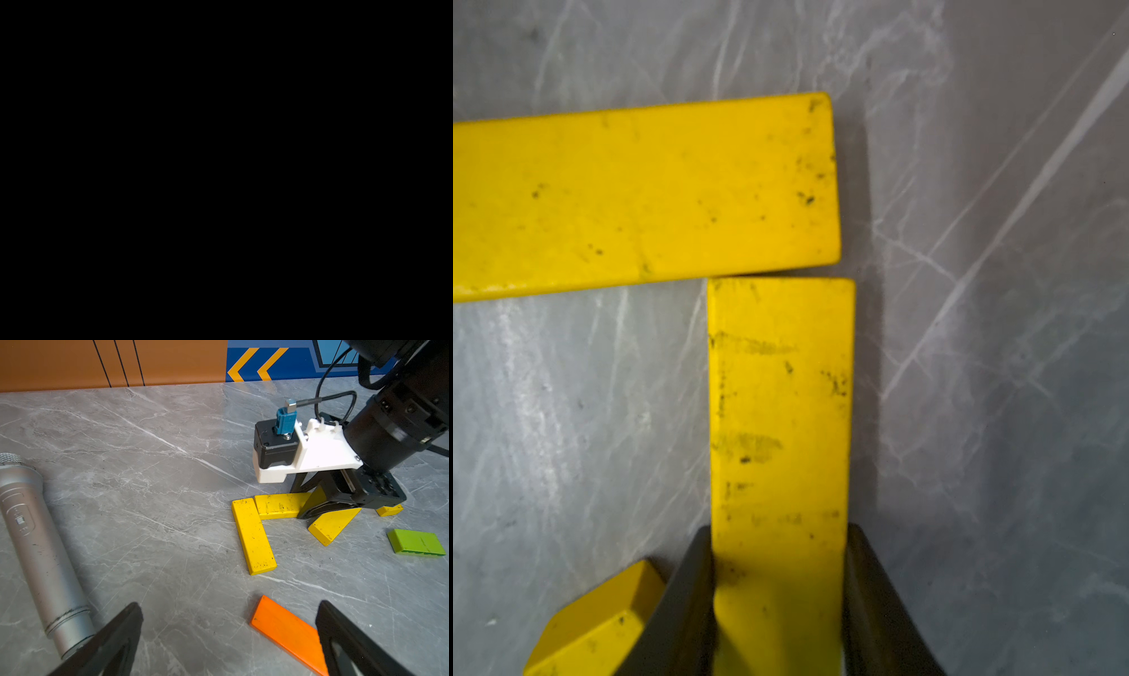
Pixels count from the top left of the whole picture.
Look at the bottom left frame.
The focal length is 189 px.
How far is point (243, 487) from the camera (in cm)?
28.6
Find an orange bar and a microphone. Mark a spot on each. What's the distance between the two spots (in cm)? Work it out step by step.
Orange bar: at (284, 630), depth ≈ 17.7 cm
Microphone: at (33, 543), depth ≈ 17.9 cm
Difference across the image ≈ 25.0 cm
Depth difference = 17.9 − 17.7 = 0.2 cm
Straight-line distance = √(difference across the image² + depth difference²) = √(25.0² + 0.2²) = 25.0 cm
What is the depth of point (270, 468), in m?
0.173
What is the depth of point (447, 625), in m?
0.206
